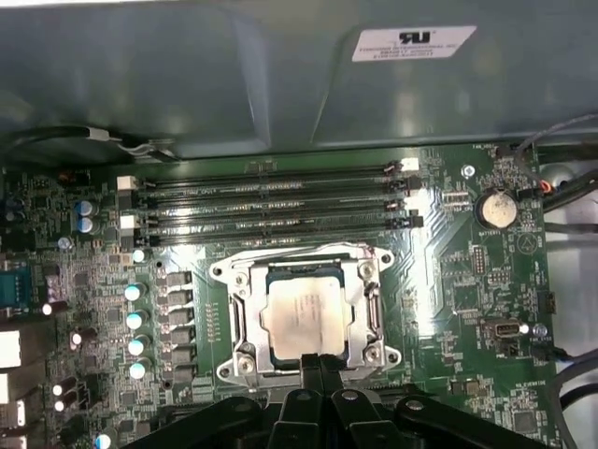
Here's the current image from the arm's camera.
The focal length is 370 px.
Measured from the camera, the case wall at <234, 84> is 0.125 meters away.
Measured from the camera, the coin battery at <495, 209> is 0.208 meters away.
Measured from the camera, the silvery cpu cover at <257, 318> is 0.199 meters away.
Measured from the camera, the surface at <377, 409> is 0.107 meters away.
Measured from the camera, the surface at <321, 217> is 0.207 meters away.
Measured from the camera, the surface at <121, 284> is 0.203 meters away.
